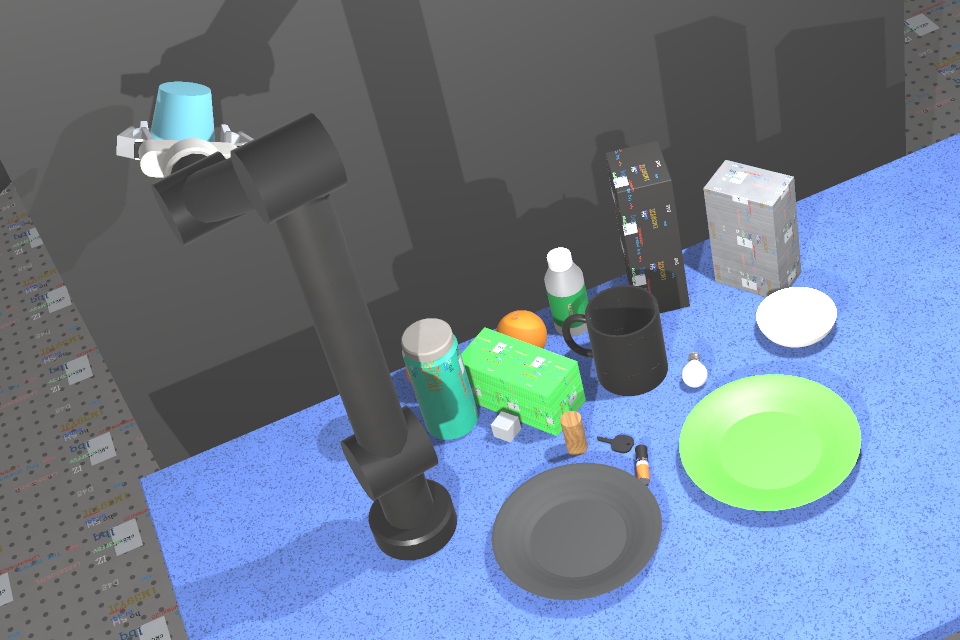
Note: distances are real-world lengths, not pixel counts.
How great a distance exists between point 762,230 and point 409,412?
49.9cm

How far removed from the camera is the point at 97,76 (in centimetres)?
201.7

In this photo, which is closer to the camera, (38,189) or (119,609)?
(38,189)

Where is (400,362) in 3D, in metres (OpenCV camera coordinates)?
(-0.125, 0.067, 2.507)

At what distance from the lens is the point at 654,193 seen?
6.166 ft

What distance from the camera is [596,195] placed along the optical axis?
244.5 cm

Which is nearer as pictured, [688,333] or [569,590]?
[569,590]

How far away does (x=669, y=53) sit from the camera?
2.33m

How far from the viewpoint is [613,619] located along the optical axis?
1.70m

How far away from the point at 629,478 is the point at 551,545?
11.8 cm

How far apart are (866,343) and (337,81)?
781 millimetres

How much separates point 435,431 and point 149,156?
0.47 metres

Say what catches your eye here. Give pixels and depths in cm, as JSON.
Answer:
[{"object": "cube", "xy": [506, 426], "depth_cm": 189.5}, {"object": "plate", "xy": [576, 531], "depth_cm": 178.8}]

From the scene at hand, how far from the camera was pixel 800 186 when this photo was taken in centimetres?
259.4

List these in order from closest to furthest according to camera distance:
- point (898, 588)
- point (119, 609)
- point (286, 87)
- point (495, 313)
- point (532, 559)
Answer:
point (898, 588) → point (532, 559) → point (286, 87) → point (495, 313) → point (119, 609)

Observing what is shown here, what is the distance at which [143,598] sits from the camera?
3.07 m

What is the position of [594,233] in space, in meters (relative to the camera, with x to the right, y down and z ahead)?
(0.179, -0.135, 2.491)

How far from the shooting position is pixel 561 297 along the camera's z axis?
196.8 centimetres
